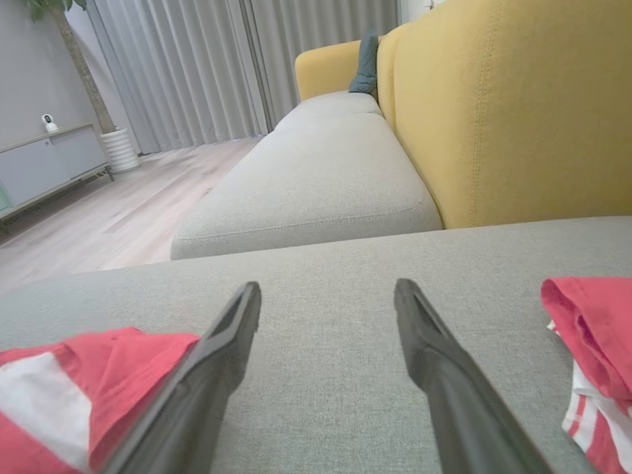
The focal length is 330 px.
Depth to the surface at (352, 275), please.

1.2 ft

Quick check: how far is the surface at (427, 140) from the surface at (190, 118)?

12.1 ft

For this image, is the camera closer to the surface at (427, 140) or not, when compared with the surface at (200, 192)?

yes

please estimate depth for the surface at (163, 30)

11.4 ft

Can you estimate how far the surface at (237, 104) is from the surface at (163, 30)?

3.2 ft

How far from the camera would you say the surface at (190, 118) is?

12.6 ft

